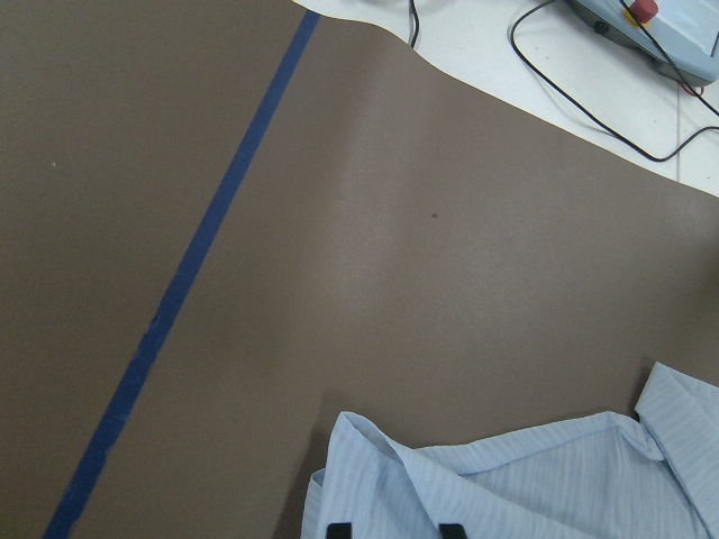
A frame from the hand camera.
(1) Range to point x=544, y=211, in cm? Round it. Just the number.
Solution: 36
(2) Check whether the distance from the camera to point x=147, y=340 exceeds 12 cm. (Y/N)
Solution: Y
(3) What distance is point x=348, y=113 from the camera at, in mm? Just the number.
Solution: 337
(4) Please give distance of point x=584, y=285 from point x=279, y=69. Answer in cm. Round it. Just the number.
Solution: 24
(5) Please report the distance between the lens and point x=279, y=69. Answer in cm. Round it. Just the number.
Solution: 33
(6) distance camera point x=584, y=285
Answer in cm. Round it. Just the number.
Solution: 34
